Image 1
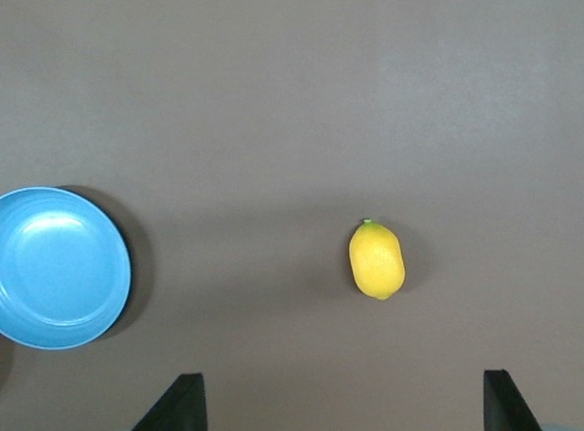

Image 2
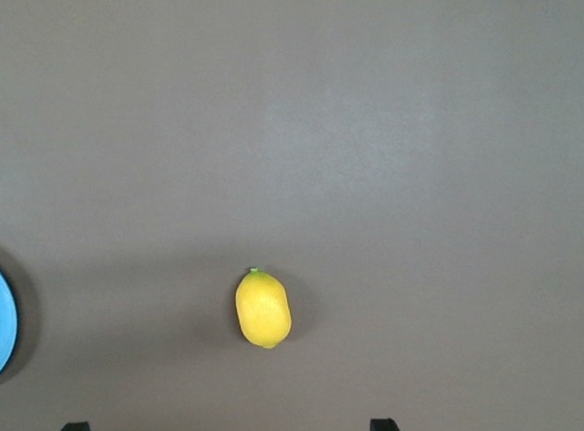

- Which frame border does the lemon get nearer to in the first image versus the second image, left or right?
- Right.
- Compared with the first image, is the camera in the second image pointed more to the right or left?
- Right.
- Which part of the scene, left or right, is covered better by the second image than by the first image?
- Right.
